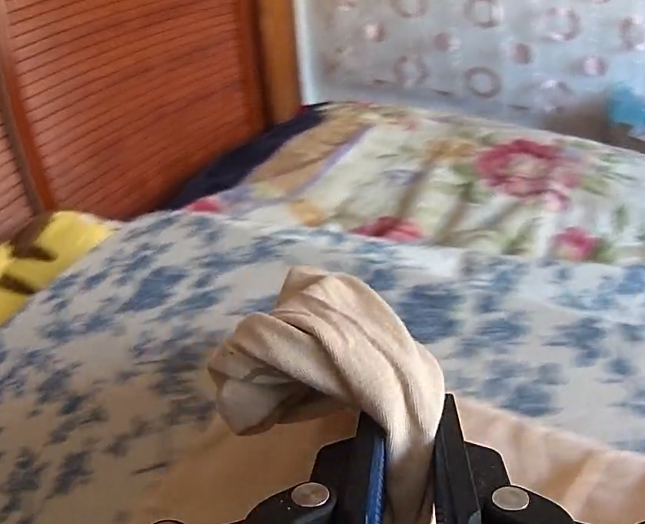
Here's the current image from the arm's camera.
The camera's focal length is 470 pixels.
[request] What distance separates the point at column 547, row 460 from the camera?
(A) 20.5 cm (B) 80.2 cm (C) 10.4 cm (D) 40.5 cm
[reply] A
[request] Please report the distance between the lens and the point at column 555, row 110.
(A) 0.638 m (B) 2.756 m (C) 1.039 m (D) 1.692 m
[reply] D
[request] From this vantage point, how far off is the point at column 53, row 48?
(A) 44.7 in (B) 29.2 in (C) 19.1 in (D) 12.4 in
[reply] B
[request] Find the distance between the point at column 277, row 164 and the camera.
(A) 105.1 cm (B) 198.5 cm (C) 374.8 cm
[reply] A
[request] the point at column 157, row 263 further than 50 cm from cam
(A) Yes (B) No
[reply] B
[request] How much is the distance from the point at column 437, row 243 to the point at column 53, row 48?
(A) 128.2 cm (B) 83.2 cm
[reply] B
